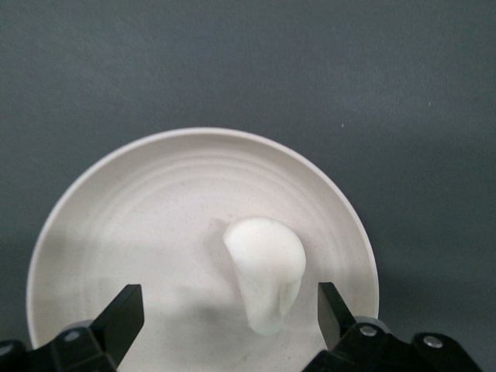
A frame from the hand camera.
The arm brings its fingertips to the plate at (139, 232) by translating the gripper 2.3 inches to the left, 1.3 inches up and 1.0 inches forward.
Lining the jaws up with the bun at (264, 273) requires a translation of 0.7 inches to the right and 0.4 inches up.
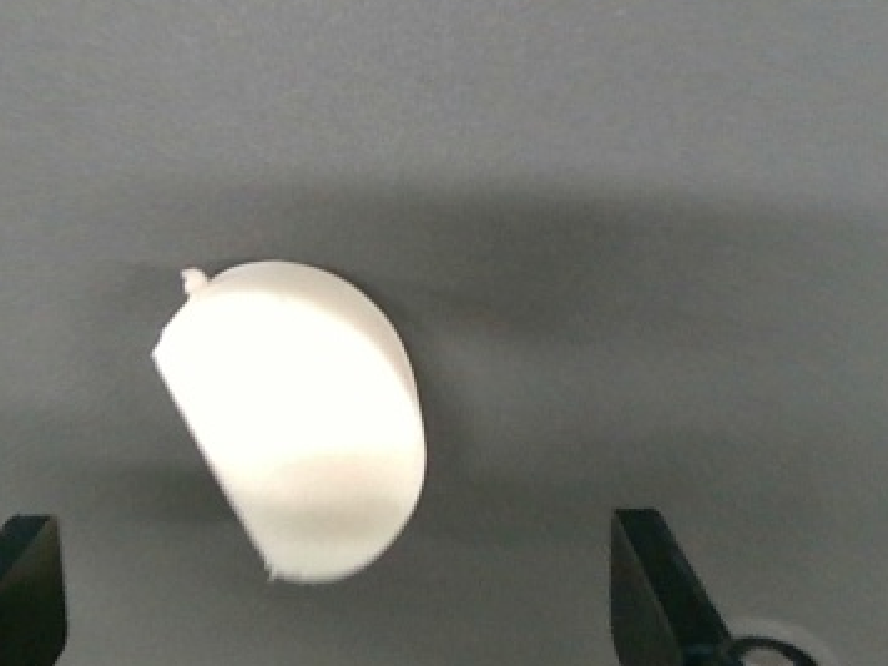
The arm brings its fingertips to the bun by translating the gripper 0.3 inches to the left, 0.7 inches up and 1.2 inches forward.
